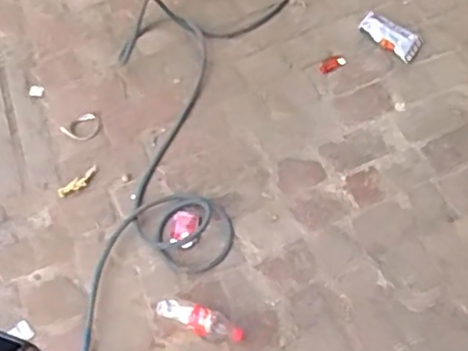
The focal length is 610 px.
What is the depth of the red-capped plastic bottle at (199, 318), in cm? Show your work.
Edge pixels: (158, 302), (243, 339)
Real size ≈ 22.2 cm
Size in the image = √((243 - 158)² + (339 - 302)²) = 93 px
Depth = focal length × real size / size in the image = 610 × 22.2 / 93 = 145.6 cm
